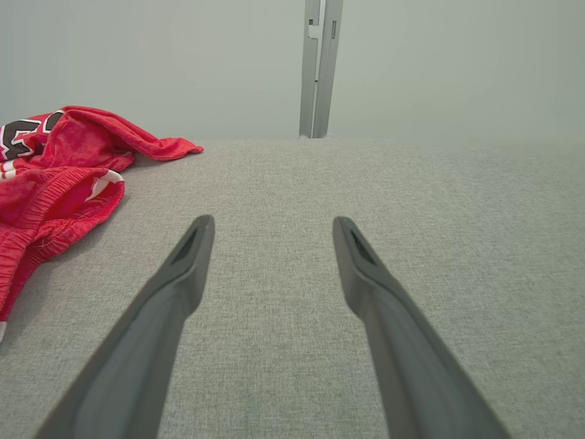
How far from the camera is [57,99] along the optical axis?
63.3 cm

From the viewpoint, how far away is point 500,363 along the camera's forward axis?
0.186m

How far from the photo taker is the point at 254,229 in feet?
0.855

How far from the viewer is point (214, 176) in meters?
0.331

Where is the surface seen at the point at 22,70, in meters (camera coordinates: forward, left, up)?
(0.585, 0.609, 0.338)

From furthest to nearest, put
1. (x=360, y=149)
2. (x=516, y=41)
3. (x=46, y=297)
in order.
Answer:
(x=516, y=41)
(x=360, y=149)
(x=46, y=297)

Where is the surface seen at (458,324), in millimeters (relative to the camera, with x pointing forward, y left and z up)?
(203, -107, -68)

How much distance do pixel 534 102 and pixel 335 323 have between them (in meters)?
0.943

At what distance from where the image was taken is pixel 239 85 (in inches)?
26.82

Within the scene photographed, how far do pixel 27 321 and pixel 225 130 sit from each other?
2.071 feet

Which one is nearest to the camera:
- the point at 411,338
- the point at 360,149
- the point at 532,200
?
the point at 411,338

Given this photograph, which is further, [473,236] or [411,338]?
[473,236]

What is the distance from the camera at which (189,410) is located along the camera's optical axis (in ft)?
0.516

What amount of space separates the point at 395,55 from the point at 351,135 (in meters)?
0.207

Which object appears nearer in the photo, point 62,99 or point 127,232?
point 127,232

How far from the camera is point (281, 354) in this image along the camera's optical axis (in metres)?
0.182

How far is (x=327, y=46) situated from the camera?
658mm

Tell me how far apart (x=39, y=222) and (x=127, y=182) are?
0.124 m

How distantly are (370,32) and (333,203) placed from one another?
0.552m

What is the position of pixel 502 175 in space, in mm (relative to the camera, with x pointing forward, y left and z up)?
(357, -240, 51)

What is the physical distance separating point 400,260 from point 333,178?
0.128 metres

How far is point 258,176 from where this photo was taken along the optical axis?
0.333 metres

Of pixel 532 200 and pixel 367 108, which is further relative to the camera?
pixel 367 108
